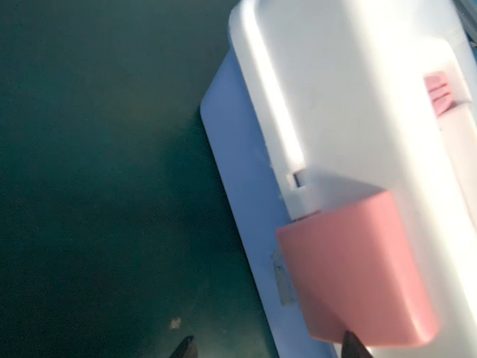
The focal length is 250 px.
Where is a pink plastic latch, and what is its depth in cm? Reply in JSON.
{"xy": [346, 250], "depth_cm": 9.0}
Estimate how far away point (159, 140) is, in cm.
15.6
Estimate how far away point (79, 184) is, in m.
0.127
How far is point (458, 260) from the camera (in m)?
0.080
